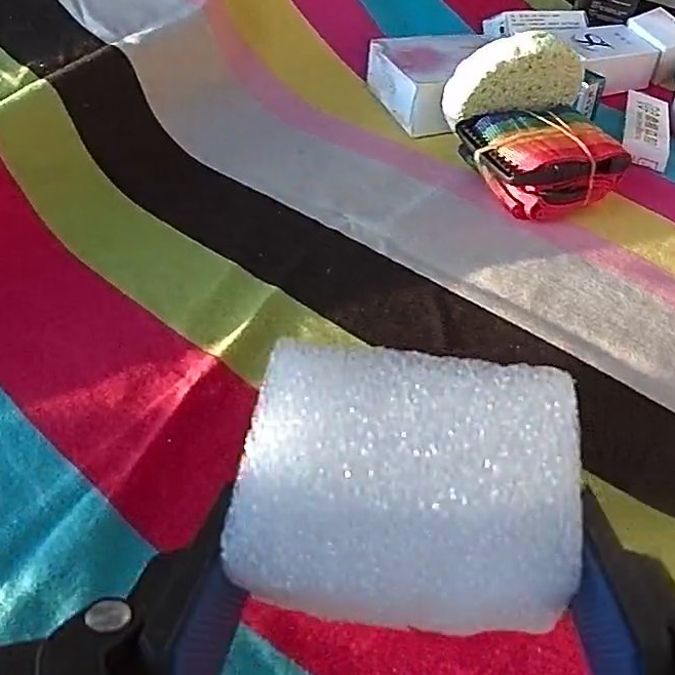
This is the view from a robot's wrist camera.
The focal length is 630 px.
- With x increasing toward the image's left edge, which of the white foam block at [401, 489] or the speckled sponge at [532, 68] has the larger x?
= the white foam block
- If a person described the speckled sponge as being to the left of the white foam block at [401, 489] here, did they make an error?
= yes
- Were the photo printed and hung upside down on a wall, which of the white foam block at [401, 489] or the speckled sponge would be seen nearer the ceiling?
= the white foam block
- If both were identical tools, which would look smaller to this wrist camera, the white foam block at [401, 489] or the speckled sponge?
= the speckled sponge
